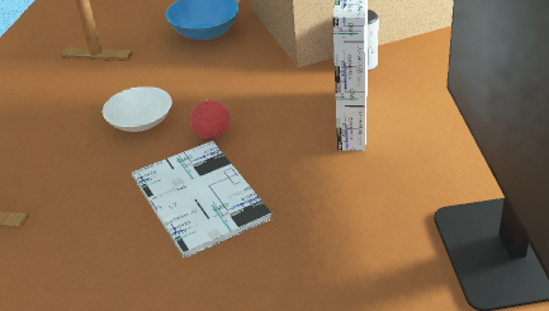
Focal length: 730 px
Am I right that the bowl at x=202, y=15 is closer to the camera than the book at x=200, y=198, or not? No
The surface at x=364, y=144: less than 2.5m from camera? Yes
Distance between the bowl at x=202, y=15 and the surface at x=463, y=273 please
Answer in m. Around 0.98m
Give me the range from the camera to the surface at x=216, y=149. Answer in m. Around 1.40m
